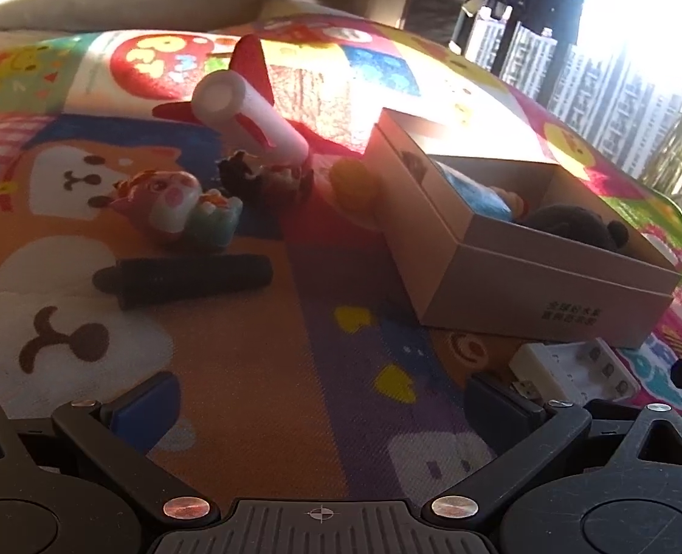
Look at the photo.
The spot at pixel (510, 163) has a depth from the camera of 40 centimeters.
From the lens, the spot at pixel (658, 25) is about 184 centimeters away.
As the crow flies, the spot at pixel (575, 419) to the spot at pixel (658, 25) is 291 centimeters.
From the look of it, the spot at pixel (24, 433) is 8 centimeters from the camera.
The spot at pixel (679, 112) appears at a camera distance of 152 centimeters.
Looking through the camera, the spot at pixel (352, 437) is about 17 centimeters away.
Looking through the camera, the spot at pixel (575, 419) is about 9 centimeters away.
